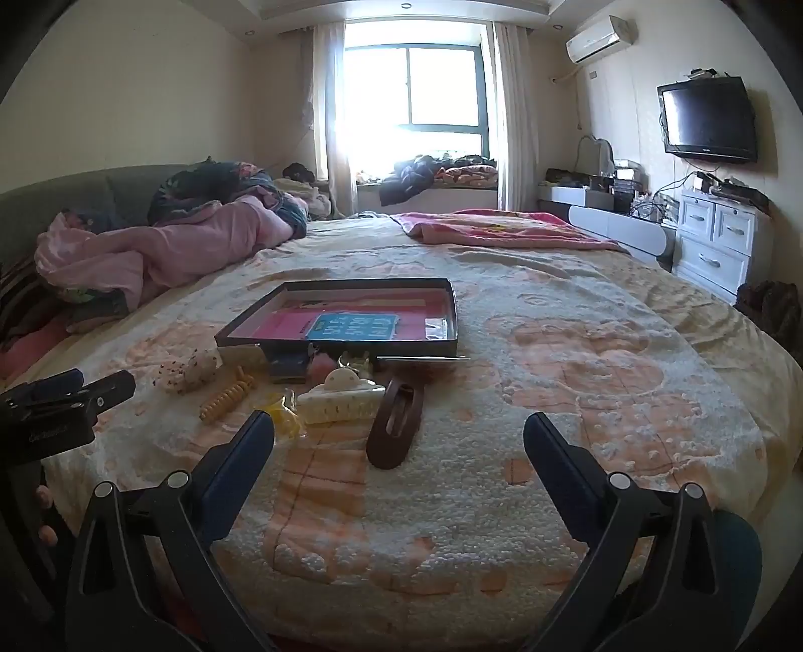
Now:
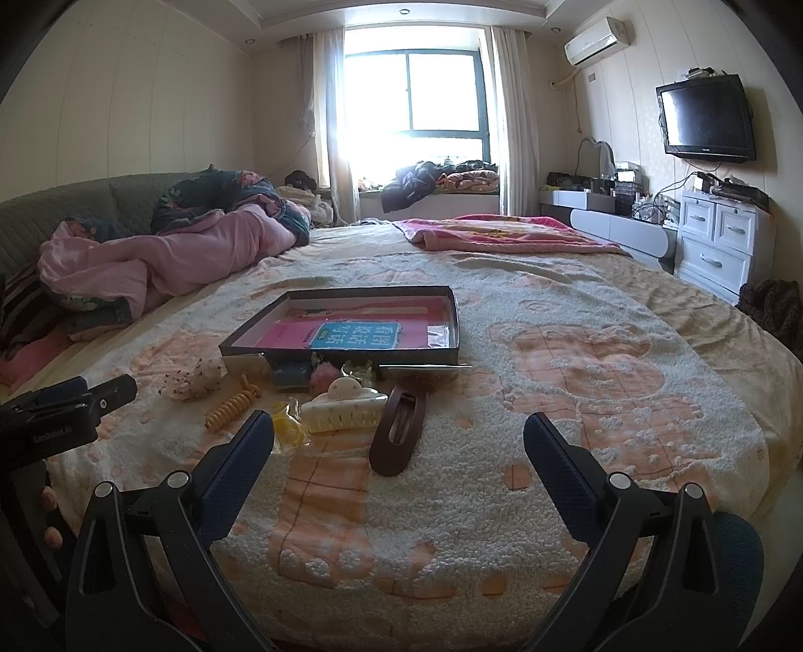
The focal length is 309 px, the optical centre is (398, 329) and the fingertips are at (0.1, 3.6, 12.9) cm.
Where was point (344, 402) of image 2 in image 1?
[341, 393]
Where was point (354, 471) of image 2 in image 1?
[351, 463]
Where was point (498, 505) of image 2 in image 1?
[497, 500]
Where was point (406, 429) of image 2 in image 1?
[404, 421]
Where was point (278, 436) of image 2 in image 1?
[274, 427]
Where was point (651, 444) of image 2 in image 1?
[651, 440]
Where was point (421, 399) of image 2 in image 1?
[419, 391]
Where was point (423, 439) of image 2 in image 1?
[422, 431]
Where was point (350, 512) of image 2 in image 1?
[346, 505]
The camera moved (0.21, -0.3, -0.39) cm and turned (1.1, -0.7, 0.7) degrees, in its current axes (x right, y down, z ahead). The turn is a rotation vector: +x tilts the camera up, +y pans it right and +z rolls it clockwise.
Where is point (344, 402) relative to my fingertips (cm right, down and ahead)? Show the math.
Same point in image 1: (341, 393)
Lens distortion: small
Without the rotation = (341, 393) rotated by (-1.1, 0.7, -0.7) degrees = (345, 400)
Shift in y = 400 - 402 = -2 px, too small to triangulate
Estimated depth ≈ 25.5 cm
Right of the camera ≈ -4.6 cm
Down from the camera ≈ 6.2 cm
From the fingertips = (right, down, depth) - fingertips = (-4.6, 6.2, 25.5) - (0.1, 3.6, 12.9) = (-4.7, 2.6, 12.6) cm
Between the fingers? no
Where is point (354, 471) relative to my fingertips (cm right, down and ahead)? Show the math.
Same point in image 1: (351, 463)
Lens distortion: small
Without the rotation = (351, 463) rotated by (-1.1, 0.7, -0.7) degrees = (356, 470)
Shift in x = 356 - 354 = 2 px, too small to triangulate
Estimated depth ≈ 21.3 cm
Right of the camera ≈ -3.3 cm
Down from the camera ≈ 10.6 cm
From the fingertips = (right, down, depth) - fingertips = (-3.3, 10.6, 21.3) - (0.1, 3.6, 12.9) = (-3.4, 7.0, 8.4) cm
Between the fingers? no
